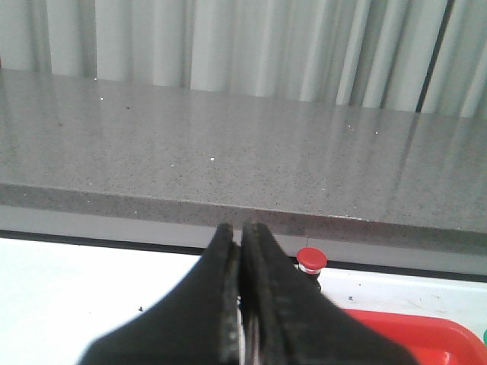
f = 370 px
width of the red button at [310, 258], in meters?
That'd be about 0.038 m.
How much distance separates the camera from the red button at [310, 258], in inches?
It's roughly 18.7 in from the lens.
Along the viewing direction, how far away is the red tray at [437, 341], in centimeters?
Close to 45.1 cm.
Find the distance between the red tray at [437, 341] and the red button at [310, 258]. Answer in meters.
~0.177 m
